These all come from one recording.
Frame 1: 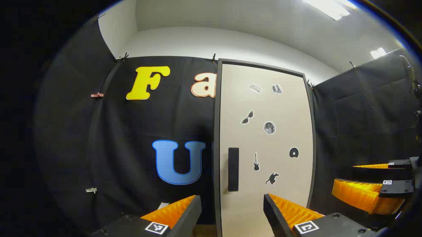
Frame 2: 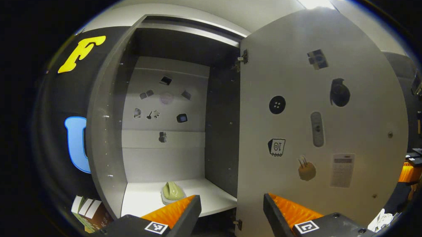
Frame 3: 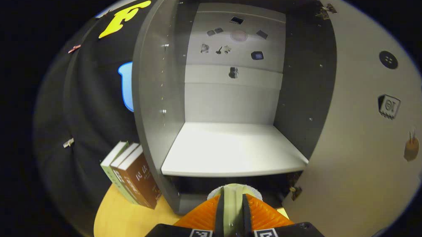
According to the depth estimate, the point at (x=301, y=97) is 32.0cm from the camera.
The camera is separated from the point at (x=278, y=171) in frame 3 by 24.5cm.
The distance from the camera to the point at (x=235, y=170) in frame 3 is 24.7cm.
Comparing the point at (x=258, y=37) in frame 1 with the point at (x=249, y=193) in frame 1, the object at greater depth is the point at (x=258, y=37) in frame 1.
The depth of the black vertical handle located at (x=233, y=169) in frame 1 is 34.0cm.
